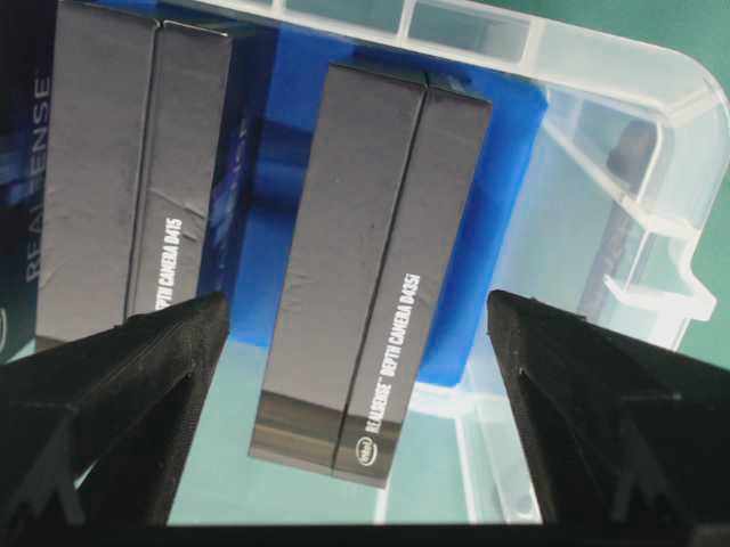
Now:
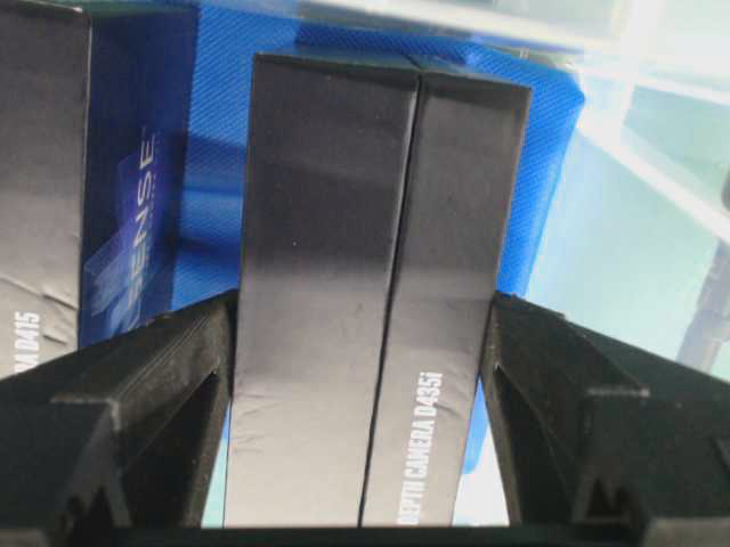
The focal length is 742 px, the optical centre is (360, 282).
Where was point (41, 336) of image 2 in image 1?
[181, 235]
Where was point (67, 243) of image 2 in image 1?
[204, 176]
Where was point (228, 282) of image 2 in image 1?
[285, 226]
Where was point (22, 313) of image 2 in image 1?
[171, 219]
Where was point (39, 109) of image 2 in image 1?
[195, 93]
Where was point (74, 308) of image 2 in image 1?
[204, 218]
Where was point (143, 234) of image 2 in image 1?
[235, 183]
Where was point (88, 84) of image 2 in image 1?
[225, 79]
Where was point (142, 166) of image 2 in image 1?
[240, 135]
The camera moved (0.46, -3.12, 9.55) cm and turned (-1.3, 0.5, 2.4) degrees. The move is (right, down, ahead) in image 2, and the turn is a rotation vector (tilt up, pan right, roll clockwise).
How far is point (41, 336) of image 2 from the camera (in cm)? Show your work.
Match in image 1: (181, 235)
Lens distortion: small
Corrected for the turn = (181, 235) rotated by (1.3, -0.5, -2.4) degrees = (172, 226)
Parallax in x = 172 - 41 = 131 px
Pixels from centre = 172 - 360 = -188 px
Depth = (focal length * move right - pixels from centre * move ahead) / parallax = (742 * 0.46 - (-188) * 9.55) / 131 = (341.32 - (-1795.4)) / 131 = 2136.72 / 131 = 16.3 cm
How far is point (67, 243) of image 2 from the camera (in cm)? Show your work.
Match in image 1: (204, 176)
Lens distortion: small
Corrected for the turn = (204, 176) rotated by (1.3, -0.5, -2.4) degrees = (192, 165)
Parallax in x = 192 - 67 = 125 px
Pixels from centre = 192 - 360 = -168 px
Depth = (focal length * move right - pixels from centre * move ahead) / parallax = (742 * 0.46 - (-168) * 9.55) / 125 = (341.32 - (-1604.4)) / 125 = 1945.72 / 125 = 15.6 cm
